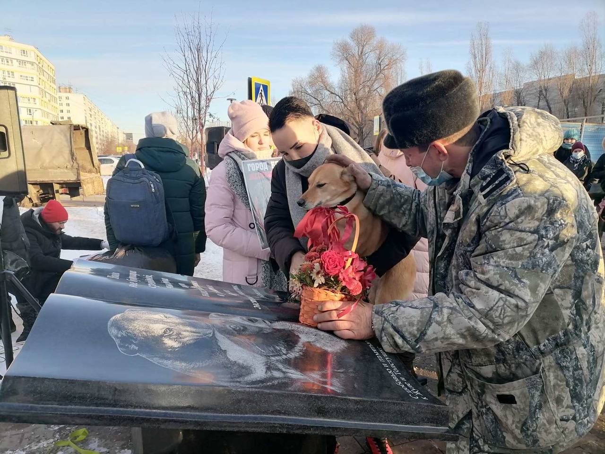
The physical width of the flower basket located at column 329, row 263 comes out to 0.17 metres.
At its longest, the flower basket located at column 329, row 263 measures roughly 0.29 metres.
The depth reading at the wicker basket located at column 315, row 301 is 1.24 metres.
